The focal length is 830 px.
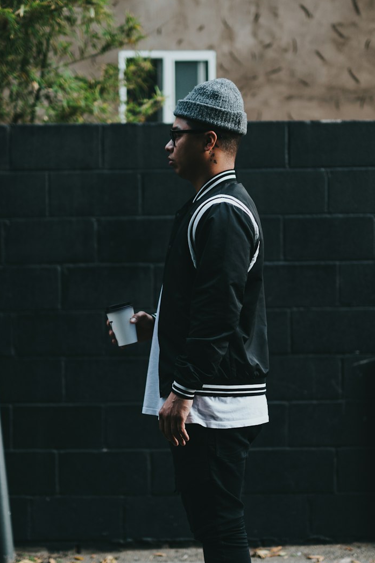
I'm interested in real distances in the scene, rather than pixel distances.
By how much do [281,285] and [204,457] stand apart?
189cm

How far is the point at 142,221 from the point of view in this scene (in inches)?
180

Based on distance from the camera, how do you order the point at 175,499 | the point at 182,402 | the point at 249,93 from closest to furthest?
the point at 182,402
the point at 175,499
the point at 249,93

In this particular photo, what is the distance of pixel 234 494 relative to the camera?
2872 mm

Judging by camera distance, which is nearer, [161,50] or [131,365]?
[131,365]

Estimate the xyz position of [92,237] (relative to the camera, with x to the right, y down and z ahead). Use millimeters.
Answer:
(-523, -239, 4567)

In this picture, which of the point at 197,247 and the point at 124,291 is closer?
the point at 197,247

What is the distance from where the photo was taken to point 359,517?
4.54 metres

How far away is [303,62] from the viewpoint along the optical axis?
737cm

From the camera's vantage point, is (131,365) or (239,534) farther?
(131,365)

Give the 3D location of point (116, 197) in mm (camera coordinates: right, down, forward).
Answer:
(-390, -460, 4575)

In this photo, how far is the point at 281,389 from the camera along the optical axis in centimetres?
455

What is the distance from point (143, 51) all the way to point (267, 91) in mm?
1140

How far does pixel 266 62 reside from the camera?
24.2 feet

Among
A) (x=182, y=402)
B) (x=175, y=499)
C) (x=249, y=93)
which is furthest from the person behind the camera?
(x=249, y=93)

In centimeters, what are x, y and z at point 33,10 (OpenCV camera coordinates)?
(-91, -160, 499)

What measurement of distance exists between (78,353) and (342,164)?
1.79 metres

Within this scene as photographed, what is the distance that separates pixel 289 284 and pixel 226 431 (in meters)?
1.84

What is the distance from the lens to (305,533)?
4.54 meters

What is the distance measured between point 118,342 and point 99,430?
1443mm

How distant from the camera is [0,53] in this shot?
517cm

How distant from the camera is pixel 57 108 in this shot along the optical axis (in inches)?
222

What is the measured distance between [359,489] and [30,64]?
133 inches
